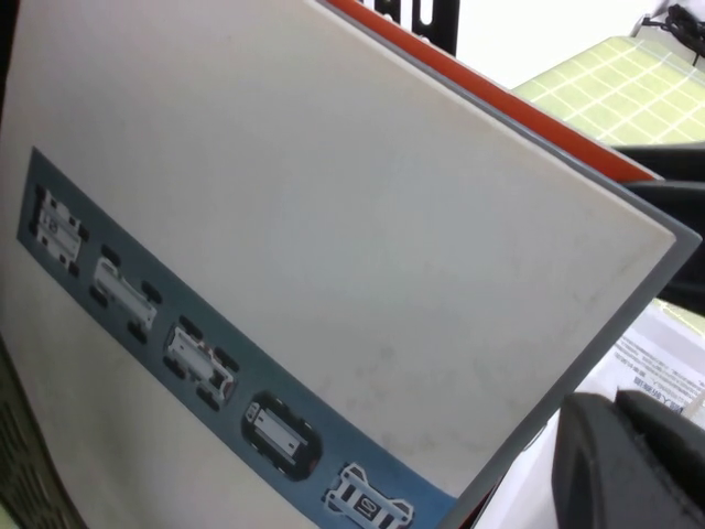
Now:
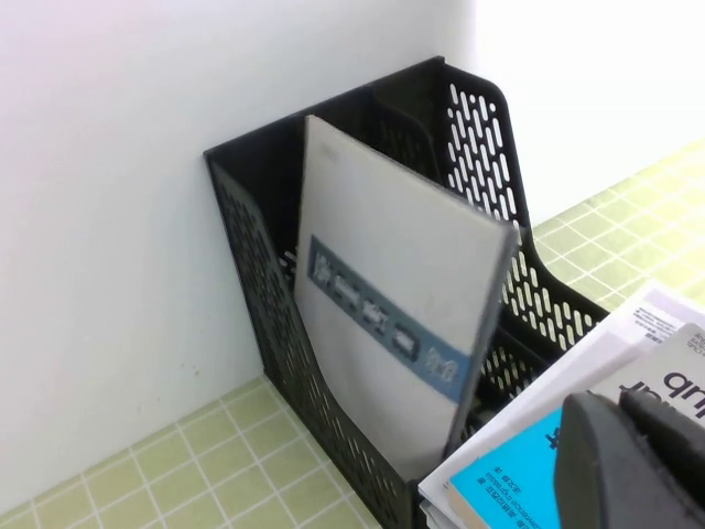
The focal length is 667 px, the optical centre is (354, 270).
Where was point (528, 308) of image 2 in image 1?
hidden
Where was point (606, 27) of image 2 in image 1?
out of view
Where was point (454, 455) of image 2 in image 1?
out of view
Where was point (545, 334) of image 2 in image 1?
hidden
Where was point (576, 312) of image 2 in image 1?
hidden
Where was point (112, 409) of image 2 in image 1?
out of view
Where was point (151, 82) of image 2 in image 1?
out of view
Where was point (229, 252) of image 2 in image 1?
out of view
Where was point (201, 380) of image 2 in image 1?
out of view
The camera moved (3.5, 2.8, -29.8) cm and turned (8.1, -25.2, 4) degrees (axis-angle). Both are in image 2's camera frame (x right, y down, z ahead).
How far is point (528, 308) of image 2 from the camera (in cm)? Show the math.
Same point in image 1: hidden, so can't triangulate
Estimated depth ~ 65.1 cm
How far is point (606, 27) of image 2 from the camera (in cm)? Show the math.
Same point in image 1: out of view, so can't triangulate
Estimated depth ~ 73.2 cm
